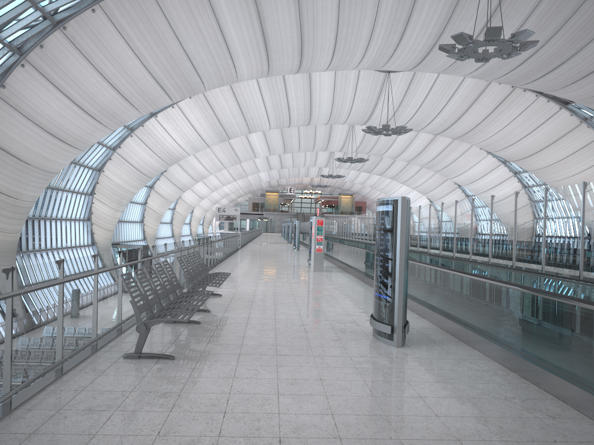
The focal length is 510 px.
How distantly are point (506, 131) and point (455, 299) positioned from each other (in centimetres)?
4353

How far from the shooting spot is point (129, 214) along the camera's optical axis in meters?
57.9

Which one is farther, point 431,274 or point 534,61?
point 534,61

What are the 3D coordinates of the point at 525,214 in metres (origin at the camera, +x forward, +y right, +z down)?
(8.59, 3.82, -0.14)

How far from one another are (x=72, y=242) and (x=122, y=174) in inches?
287

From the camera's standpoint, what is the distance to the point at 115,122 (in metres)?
30.3

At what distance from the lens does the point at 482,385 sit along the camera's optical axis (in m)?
4.91

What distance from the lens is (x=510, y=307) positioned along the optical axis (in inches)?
227

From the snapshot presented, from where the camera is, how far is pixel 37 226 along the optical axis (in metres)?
35.4

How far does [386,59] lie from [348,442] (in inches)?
1209

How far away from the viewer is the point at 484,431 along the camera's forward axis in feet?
12.4

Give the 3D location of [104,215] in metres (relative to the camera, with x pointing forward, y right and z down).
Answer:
(46.46, -17.42, -0.60)

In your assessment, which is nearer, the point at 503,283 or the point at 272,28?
the point at 503,283

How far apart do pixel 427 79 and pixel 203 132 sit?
776 inches

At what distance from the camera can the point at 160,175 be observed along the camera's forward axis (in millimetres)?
61601

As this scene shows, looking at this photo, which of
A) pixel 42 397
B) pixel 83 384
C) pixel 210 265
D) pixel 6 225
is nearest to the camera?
pixel 42 397

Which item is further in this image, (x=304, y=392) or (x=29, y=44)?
(x=29, y=44)

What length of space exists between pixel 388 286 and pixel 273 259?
53.2 feet

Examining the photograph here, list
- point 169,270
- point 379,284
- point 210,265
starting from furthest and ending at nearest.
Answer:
point 210,265, point 169,270, point 379,284

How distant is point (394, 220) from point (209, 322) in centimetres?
314

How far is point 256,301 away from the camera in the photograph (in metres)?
9.88

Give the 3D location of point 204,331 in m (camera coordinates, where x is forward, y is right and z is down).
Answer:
(6.93, -1.25, 1.47)

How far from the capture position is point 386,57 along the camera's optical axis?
31.1m
